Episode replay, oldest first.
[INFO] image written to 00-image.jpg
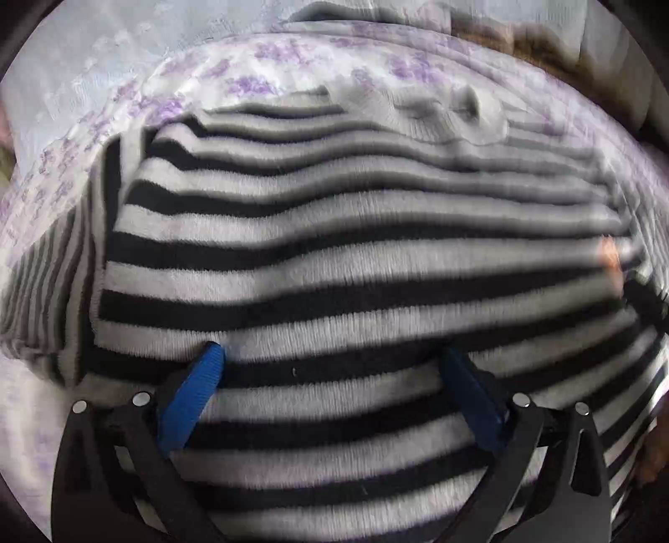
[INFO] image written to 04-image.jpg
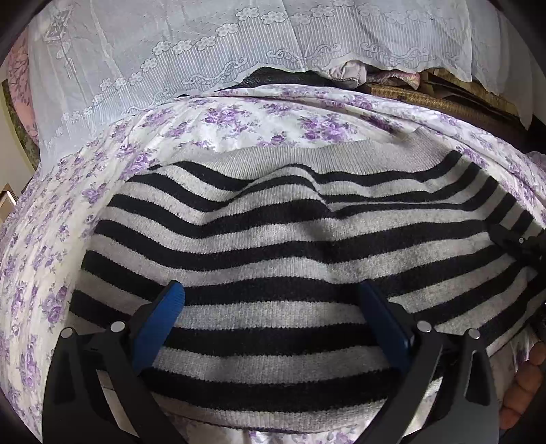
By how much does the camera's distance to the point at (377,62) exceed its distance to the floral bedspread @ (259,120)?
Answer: 44 millimetres
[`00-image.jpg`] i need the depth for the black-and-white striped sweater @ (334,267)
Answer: 101 millimetres
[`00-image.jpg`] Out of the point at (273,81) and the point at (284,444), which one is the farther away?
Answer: the point at (273,81)
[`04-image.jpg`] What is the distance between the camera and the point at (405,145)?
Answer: 202 millimetres
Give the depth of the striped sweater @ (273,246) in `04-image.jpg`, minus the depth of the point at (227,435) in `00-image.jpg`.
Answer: 37 millimetres
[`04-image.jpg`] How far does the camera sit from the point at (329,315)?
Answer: 93 millimetres
